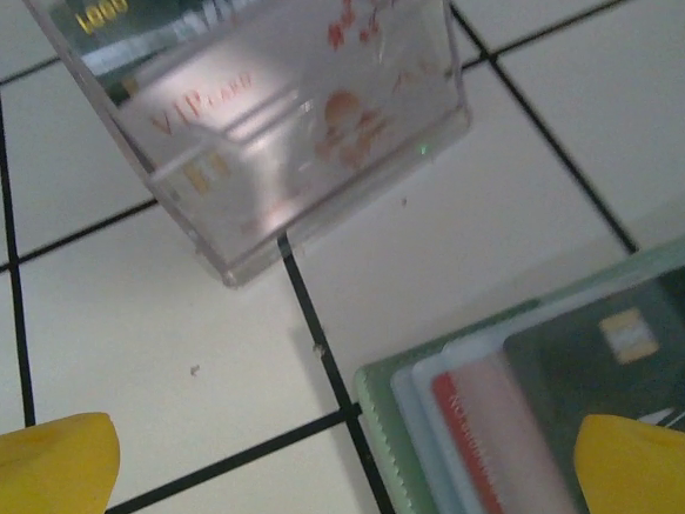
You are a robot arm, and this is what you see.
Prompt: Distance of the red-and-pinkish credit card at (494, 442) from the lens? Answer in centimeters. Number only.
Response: 11.7

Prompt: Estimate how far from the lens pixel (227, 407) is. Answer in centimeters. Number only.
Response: 14.3

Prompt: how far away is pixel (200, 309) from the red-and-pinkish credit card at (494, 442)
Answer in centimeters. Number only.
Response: 10.0

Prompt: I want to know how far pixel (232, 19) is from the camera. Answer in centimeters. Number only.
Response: 13.4

